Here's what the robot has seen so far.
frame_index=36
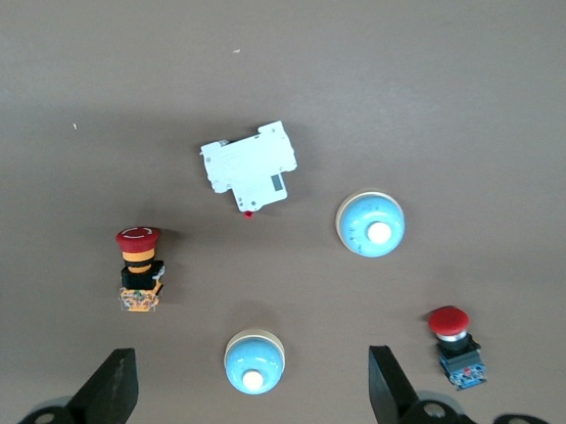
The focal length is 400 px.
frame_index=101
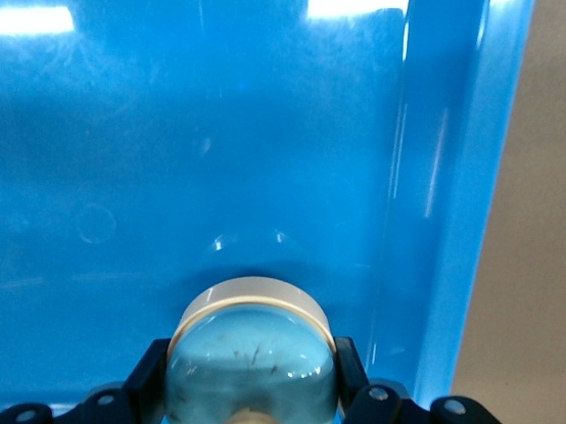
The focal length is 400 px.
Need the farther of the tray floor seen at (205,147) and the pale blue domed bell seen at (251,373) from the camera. tray floor
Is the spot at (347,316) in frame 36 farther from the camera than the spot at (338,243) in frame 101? yep
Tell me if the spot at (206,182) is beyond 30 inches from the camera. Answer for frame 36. nope
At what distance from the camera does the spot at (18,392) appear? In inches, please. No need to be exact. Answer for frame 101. 7
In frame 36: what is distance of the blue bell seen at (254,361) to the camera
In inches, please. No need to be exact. 15
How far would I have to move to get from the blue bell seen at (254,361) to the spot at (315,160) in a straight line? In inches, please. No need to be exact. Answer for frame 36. 8
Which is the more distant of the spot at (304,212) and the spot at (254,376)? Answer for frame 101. spot at (304,212)
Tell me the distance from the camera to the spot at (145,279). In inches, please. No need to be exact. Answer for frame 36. 15
